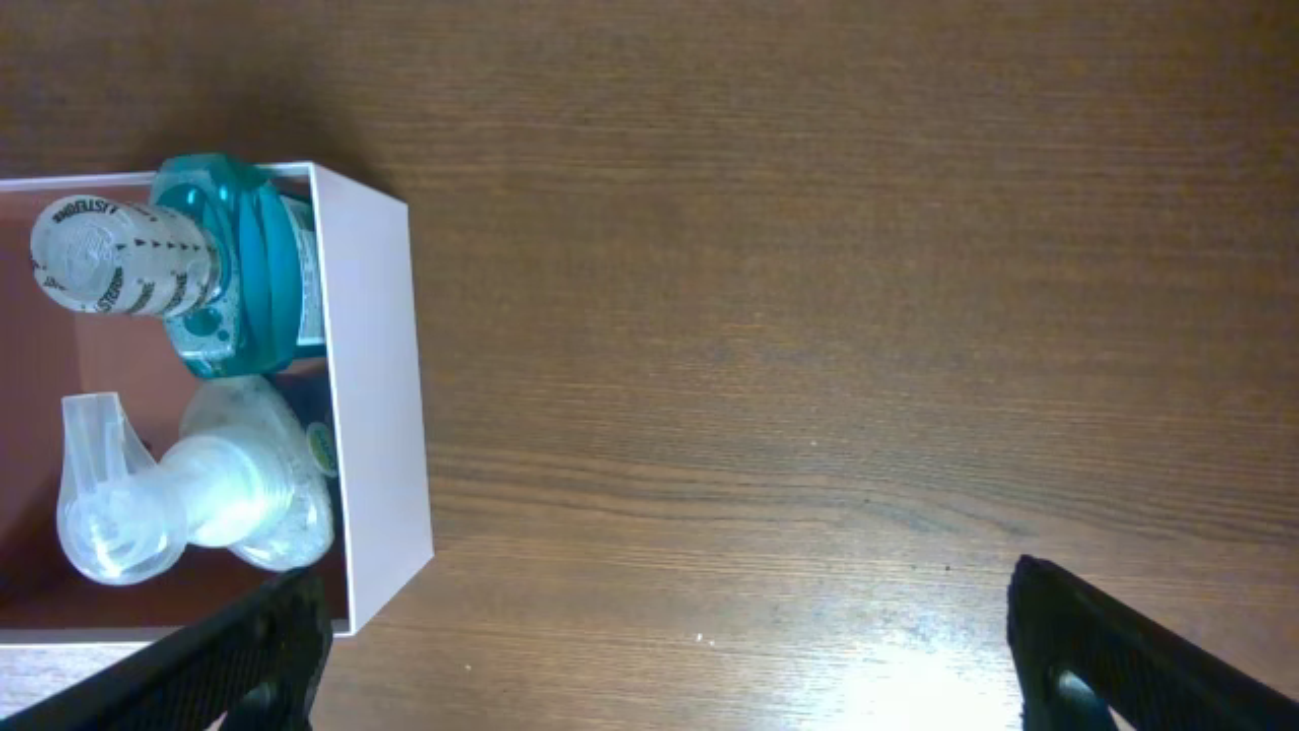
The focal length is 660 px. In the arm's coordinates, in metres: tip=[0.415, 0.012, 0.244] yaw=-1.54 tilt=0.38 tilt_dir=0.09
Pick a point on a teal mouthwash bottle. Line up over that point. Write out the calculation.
Teal mouthwash bottle: at (199, 260)
Where the gripper would land: (659, 407)
Gap right in the picture ≈ -0.139 m
Gap up in the picture ≈ 0.060 m
Picture right, in the arm's axes = (cos(yaw), sin(yaw)) = (cos(-1.54), sin(-1.54)) = (0.031, -1.000)
Picture up, in the arm's axes = (-sin(yaw), cos(yaw)) = (1.000, 0.031)
Move = gap right × picture right + gap up × picture up = -0.139 × (0.031, -1.000) + 0.060 × (1.000, 0.031) = (0.056, 0.141) m
Goal = tip + move = (0.415, 0.012) + (0.056, 0.141) = (0.471, 0.153) m
Length of the move = √(0.056² + 0.141²) = 0.152 m
Lined up before the move (within 0.02 m)? 0.152 ≥ 0.02, so no
